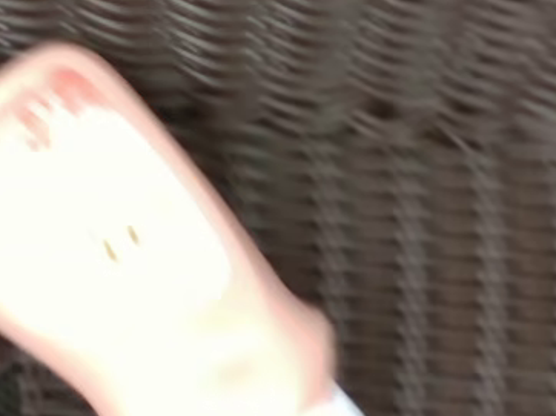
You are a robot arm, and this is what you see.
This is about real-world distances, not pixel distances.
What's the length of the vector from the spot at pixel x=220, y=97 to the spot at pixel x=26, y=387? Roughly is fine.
About 3in
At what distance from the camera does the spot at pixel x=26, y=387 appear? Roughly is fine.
About 9in
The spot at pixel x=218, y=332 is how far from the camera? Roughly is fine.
About 8in
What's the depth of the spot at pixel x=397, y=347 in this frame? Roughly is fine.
About 9in
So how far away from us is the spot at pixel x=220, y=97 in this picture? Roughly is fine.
About 9in
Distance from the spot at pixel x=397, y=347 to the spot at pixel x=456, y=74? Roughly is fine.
About 3in
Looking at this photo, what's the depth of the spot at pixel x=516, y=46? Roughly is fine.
About 8in
